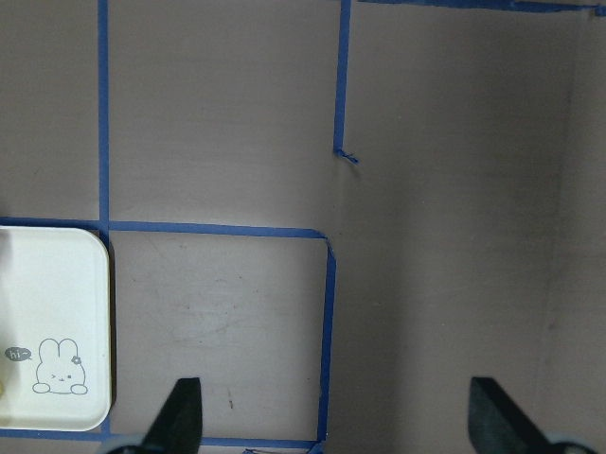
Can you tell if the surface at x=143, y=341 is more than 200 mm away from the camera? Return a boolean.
True
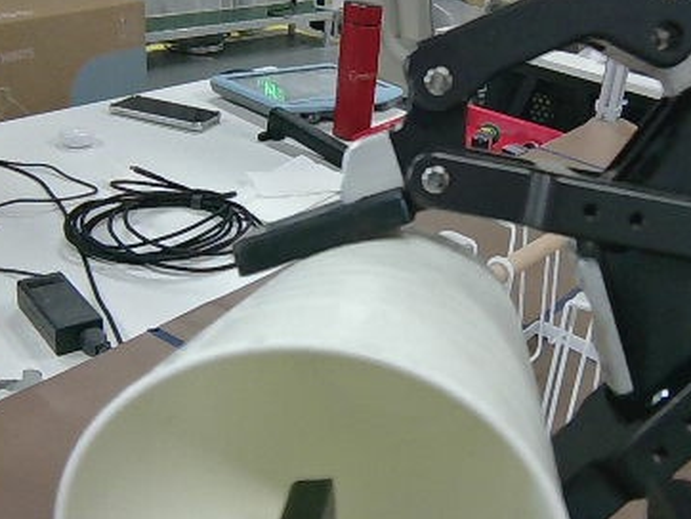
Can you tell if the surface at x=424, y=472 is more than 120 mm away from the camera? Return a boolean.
True
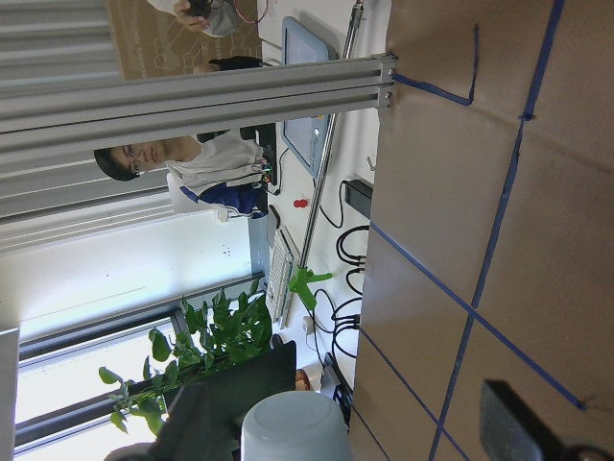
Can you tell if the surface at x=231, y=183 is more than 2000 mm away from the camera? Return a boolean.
False
